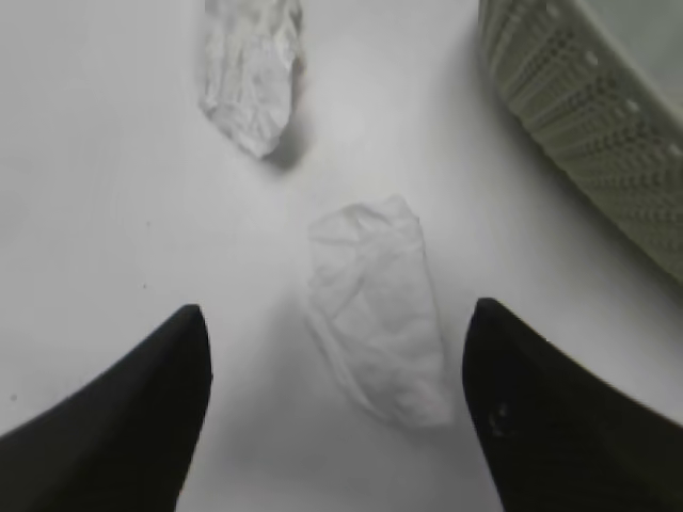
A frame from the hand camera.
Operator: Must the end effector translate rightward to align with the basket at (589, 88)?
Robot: yes
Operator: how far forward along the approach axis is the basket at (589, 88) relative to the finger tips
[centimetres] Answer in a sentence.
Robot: The fingertips would draw level with the basket at (589, 88) after a forward move of 0.9 centimetres.
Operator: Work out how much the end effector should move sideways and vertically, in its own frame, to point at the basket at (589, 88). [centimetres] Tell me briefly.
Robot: Go 5.2 centimetres to the right and 5.6 centimetres up.
